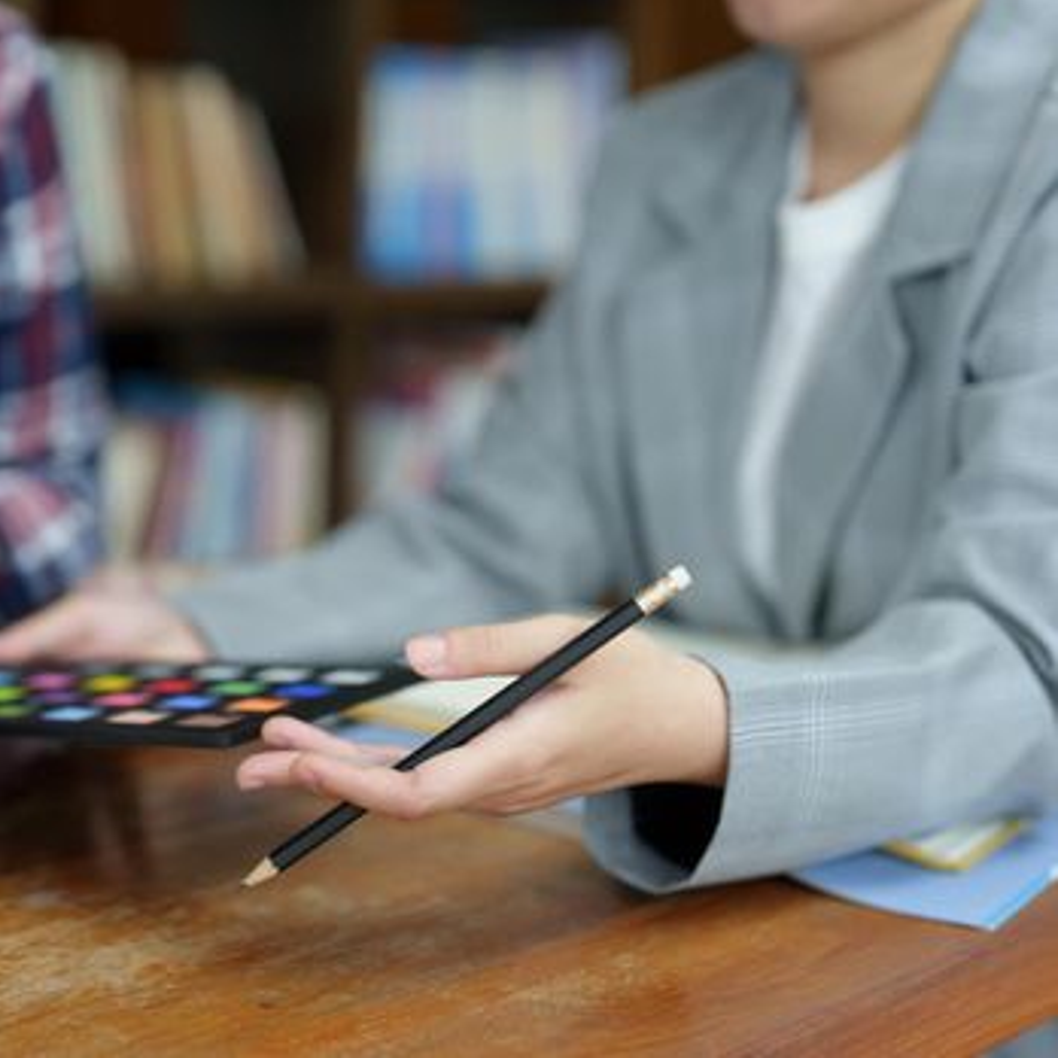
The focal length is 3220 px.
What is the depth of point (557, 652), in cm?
106.7
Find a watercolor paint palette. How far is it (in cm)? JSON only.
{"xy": [171, 700], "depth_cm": 119.0}
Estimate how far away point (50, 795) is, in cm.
125.4
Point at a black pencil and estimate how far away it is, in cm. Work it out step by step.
Location: (481, 715)
Edge pixels: (244, 886), (685, 573)
Span in pixels = sqrt((685 - 244)**2 + (886 - 573)**2) = 541 px
True span ~ 17.8 cm
Depth = focal length * true span / span in pixels = 3220 * 17.8 / 541 = 105.9 cm
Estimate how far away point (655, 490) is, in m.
1.521
